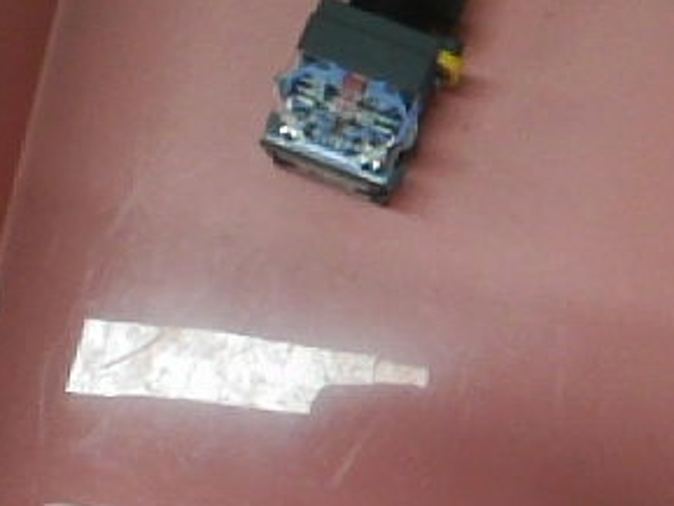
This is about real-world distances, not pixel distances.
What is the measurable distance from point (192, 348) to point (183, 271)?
0.02 meters

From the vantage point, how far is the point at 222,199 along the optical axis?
30.9 centimetres

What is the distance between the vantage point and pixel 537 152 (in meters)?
0.31

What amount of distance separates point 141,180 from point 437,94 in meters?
0.08

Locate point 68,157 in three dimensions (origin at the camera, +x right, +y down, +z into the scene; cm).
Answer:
(-7.2, -2.6, 31.2)

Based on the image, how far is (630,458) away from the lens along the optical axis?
0.954 ft

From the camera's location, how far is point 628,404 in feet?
0.96

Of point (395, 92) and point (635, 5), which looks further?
point (635, 5)

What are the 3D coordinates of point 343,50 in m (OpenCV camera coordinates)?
(0.002, -0.049, 0.285)

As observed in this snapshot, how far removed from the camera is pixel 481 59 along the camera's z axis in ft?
1.03

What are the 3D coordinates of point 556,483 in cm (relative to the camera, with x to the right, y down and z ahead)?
(5.6, 5.9, 29.0)

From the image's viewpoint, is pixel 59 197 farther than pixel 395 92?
Yes

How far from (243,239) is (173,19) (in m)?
0.06

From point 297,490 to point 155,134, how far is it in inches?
4.06

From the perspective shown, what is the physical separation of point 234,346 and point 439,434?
58 mm

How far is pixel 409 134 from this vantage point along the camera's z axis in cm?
28.1

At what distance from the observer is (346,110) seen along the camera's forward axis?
28.2 centimetres

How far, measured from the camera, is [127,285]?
0.30 metres

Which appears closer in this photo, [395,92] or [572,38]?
[395,92]

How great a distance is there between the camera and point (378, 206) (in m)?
0.31
